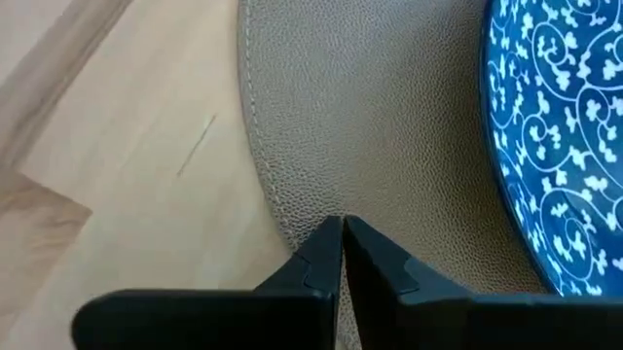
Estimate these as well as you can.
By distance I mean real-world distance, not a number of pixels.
How long would a straight line from point (175, 183) to point (520, 267) be? Use a full sentence.
A string stretched from point (175, 183) to point (520, 267) would measure 129 mm.

Need depth of point (54, 114) from the camera. Use a full sentence.
The camera's distance to point (54, 114) comes out to 98 mm.

Between point (54, 114) and point (91, 61), how far is it? Use a full sentence.
The distance from point (91, 61) to point (54, 114) is 20 mm.

What depth does the camera see point (466, 46) at? Use a full sentence.
The depth of point (466, 46) is 127 mm.

What's the straight distance from point (51, 186) over to point (590, 199)? Use a full sentence.
The distance separating point (51, 186) and point (590, 199) is roughly 195 mm.

which one closer to camera, point (51, 186) or point (520, 267)? Use a full sentence.
In the comparison between point (51, 186) and point (520, 267), the closer to the camera is point (51, 186).

